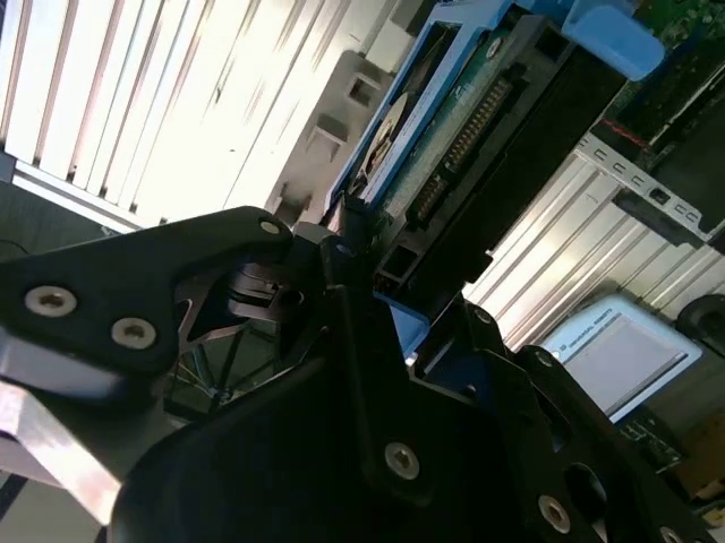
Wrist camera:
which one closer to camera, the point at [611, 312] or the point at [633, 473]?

point at [633, 473]

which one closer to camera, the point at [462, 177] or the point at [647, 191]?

point at [462, 177]

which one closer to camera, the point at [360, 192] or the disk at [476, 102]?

disk at [476, 102]

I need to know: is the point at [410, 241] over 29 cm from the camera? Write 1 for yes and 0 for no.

0

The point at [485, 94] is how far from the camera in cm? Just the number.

10.8

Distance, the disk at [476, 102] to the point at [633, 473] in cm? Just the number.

8.9

